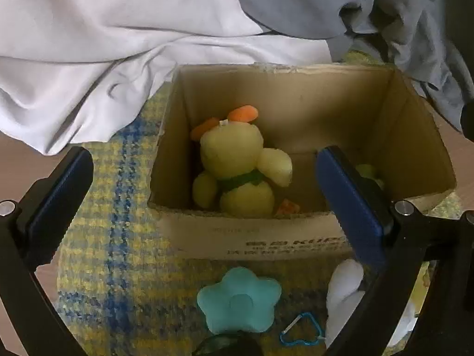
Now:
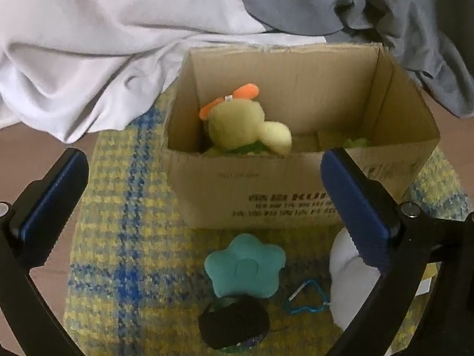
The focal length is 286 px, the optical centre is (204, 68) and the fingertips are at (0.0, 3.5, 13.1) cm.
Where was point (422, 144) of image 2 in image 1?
[440, 195]
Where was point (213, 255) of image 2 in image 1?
[206, 290]
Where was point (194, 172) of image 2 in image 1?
[186, 227]
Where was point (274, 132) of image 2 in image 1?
[273, 162]
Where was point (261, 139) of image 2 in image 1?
[258, 168]
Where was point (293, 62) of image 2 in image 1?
[298, 83]
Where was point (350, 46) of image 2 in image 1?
[361, 67]
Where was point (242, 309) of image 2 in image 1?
[237, 350]
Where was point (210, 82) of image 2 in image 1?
[202, 100]
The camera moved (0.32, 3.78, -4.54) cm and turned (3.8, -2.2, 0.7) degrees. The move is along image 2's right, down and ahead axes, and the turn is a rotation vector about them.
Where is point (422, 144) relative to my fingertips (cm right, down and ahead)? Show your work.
Same point in image 1: (440, 195)
Lens distortion: too large to triangulate
Estimated depth ≈ 16.8 cm
Right of the camera ≈ 17.0 cm
Down from the camera ≈ 5.9 cm
From the fingertips = (right, down, depth) - fingertips = (17.0, 5.9, 16.8) - (0.0, 3.5, 13.1) = (17.0, 2.4, 3.7) cm
Would closing now pinch that exact spot? no
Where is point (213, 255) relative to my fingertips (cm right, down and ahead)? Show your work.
Same point in image 1: (206, 290)
Lens distortion: too large to triangulate
Estimated depth ≈ 24.4 cm
Right of the camera ≈ 1.0 cm
Down from the camera ≈ 18.9 cm
From the fingertips = (right, down, depth) - fingertips = (1.0, 18.9, 24.4) - (0.0, 3.5, 13.1) = (1.0, 15.4, 11.3) cm
Would closing now pinch that exact spot? no
